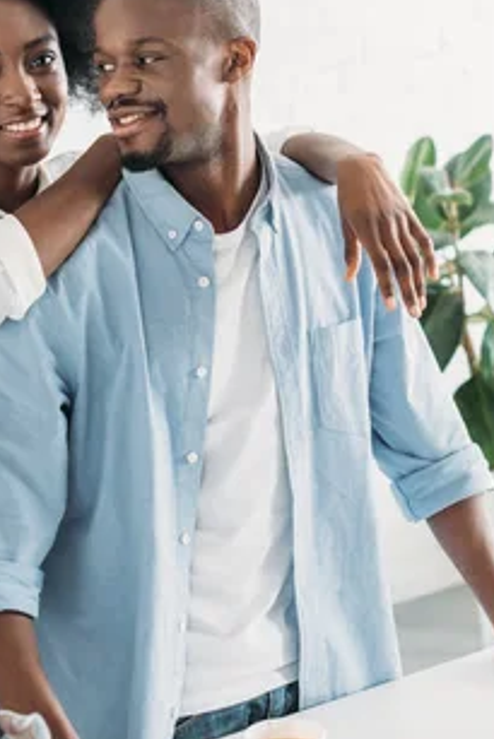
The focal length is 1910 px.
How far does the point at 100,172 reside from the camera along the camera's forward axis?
5.72 ft

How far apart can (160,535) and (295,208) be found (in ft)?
1.19

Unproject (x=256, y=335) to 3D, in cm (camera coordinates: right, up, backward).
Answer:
(1, 3, -173)

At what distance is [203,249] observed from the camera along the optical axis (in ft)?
5.63

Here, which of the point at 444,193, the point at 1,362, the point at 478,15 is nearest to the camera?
the point at 1,362

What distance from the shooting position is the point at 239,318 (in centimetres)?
173

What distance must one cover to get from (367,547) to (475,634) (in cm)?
238

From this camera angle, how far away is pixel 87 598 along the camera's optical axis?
5.53 ft

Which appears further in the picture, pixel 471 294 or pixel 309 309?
pixel 471 294

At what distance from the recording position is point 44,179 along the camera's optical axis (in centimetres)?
194

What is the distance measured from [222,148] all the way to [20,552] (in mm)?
421

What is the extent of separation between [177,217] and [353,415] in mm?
250

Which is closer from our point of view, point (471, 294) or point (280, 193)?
point (280, 193)

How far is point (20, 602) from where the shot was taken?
1588 millimetres

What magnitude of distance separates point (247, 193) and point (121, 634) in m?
0.43

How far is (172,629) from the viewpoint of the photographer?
1653 millimetres

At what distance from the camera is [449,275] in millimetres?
3665

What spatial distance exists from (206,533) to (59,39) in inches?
23.6

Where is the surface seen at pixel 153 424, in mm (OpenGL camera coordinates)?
(-81, -48, -1646)

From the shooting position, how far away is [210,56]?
167 centimetres

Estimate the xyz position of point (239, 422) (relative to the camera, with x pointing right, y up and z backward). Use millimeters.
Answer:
(-6, -47, -1700)

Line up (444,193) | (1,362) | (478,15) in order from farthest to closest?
(478,15) → (444,193) → (1,362)
